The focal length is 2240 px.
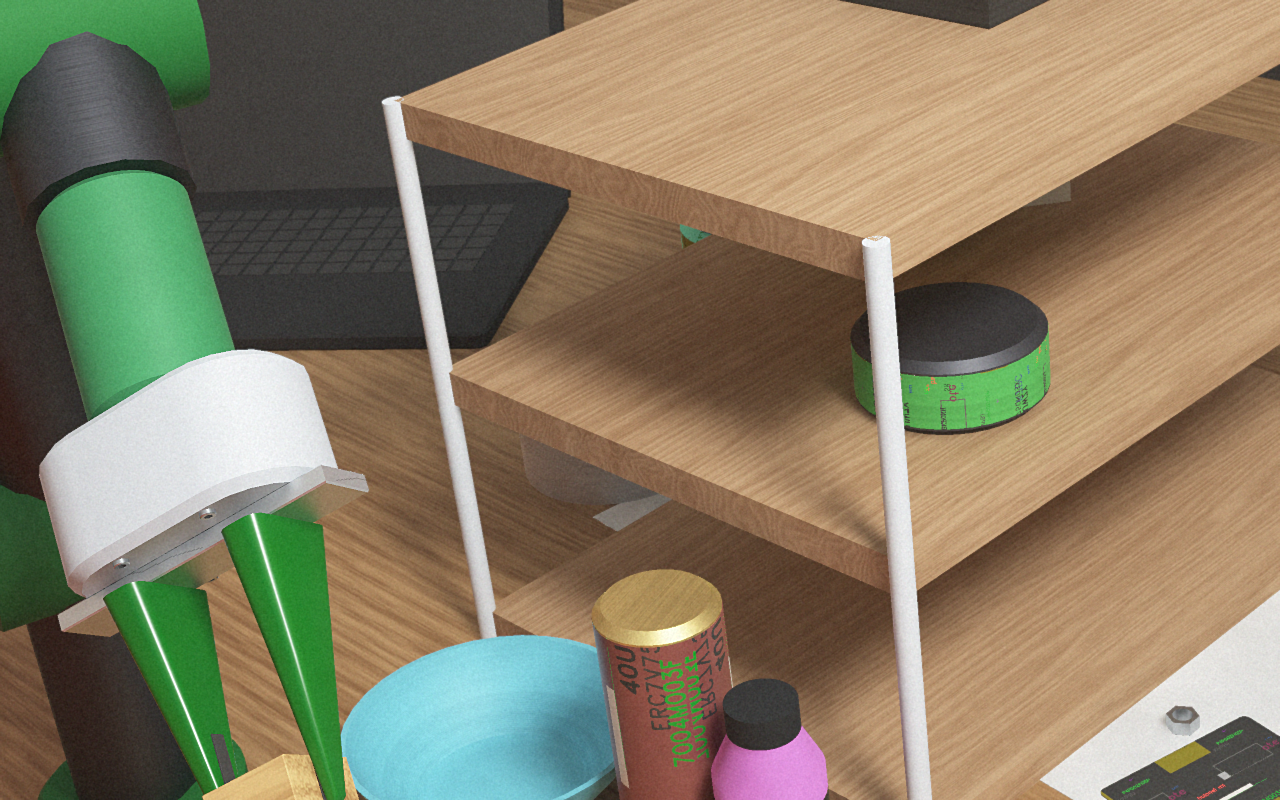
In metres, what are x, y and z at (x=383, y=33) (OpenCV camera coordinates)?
(-0.187, -0.267, 1.627)

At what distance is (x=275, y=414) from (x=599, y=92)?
0.364m

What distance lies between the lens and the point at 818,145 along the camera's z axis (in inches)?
35.06

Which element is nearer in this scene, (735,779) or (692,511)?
(735,779)

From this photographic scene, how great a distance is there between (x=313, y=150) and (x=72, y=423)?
0.778 meters

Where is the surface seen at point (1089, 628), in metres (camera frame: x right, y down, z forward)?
(0.210, 0.107, 1.047)

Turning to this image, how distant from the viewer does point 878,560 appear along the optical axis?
876mm

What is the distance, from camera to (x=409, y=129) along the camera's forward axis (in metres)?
0.999

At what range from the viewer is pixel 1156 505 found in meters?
1.134

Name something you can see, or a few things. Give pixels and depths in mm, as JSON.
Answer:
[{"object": "nut", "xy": [1182, 720], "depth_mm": 1004}]

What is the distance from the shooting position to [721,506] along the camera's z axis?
3.080 ft

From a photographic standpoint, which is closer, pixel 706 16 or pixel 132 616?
pixel 132 616

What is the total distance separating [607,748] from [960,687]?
16.3 cm

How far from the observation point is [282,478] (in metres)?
0.644

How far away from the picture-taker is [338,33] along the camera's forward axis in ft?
5.364

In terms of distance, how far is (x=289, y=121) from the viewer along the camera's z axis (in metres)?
1.653

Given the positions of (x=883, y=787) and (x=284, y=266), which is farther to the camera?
(x=284, y=266)

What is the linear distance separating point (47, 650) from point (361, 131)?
76.3 cm
